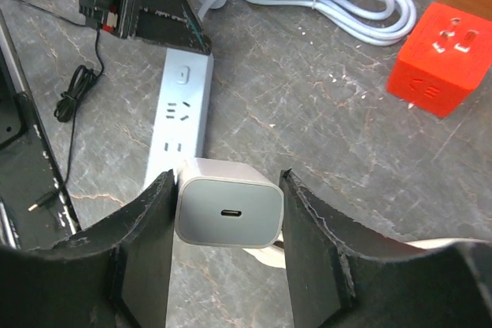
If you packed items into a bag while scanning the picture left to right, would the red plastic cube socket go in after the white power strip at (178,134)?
yes
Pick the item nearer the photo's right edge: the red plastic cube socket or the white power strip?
the red plastic cube socket
